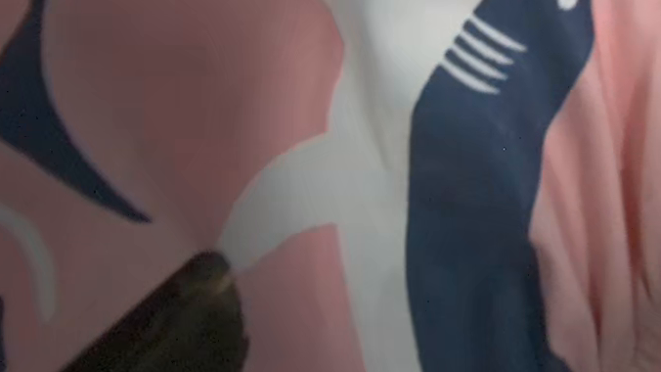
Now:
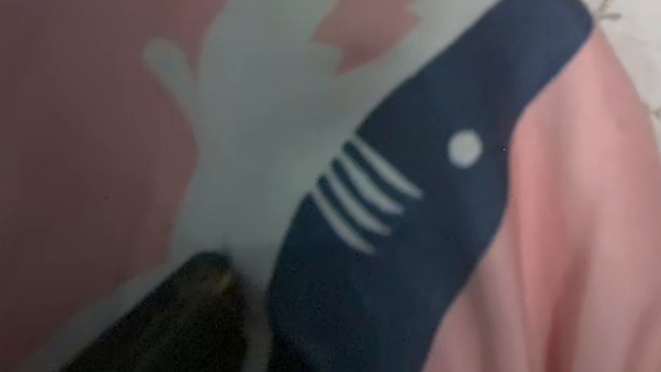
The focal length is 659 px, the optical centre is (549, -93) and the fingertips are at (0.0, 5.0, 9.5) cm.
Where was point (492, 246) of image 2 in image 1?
[585, 67]
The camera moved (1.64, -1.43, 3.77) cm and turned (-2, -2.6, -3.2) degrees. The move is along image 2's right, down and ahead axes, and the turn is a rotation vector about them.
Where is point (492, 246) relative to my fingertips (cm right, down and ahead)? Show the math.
Match in image 1: (585, 67)
Lens distortion: small
Corrected for the turn = (585, 67) rotated by (2, 2.6, 3.2) degrees = (606, 46)
Shift in y = 46 − 246 = -200 px
Pixels from centre = 46 − (-93) = 139 px
Depth = (focal length × move down − pixels from centre × move ahead) ÷ shift = (659 × (-1.43) − 139 × 3.77) ÷ (-200) = (-942.37 − 524.03) ÷ (-200) = -1466.4 ÷ (-200) = 7.3 cm
Right of the camera ≈ -0.6 cm
Down from the camera ≈ 3.5 cm
From the fingertips = (right, down, depth) − fingertips = (-0.6, 3.5, 7.3) − (0.0, 5.0, 9.5) = (-0.6, -1.5, -2.2) cm
If I closed now, would that point be between the fingertips? no
